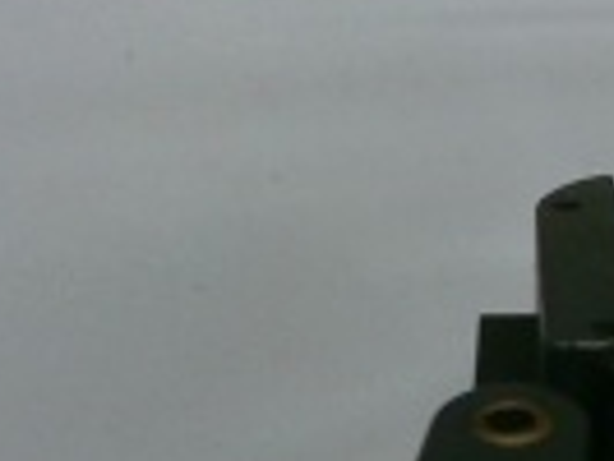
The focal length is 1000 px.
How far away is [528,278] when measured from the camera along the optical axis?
6.88 inches

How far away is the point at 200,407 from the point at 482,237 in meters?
0.057

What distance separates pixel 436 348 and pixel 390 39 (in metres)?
0.071

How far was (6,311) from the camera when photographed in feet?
0.544

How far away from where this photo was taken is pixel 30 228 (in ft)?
0.573

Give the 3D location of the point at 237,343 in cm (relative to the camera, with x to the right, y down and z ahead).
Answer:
(-1.0, 1.8, 16.5)

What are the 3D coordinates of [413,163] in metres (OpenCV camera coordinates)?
(0.020, -0.012, 0.187)

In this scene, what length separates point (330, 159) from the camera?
0.186m

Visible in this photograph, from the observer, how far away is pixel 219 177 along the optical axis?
18.2cm

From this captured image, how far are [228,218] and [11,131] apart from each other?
0.040 meters

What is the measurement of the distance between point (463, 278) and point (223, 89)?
5.8cm

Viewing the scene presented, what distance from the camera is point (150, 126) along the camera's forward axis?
18.8 centimetres

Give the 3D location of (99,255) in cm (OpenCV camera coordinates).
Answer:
(-3.2, 0.4, 17.2)

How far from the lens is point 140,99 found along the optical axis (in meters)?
0.191

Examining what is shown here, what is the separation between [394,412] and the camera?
159 millimetres

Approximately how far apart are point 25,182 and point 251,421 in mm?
57

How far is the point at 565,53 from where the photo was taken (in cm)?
20.6
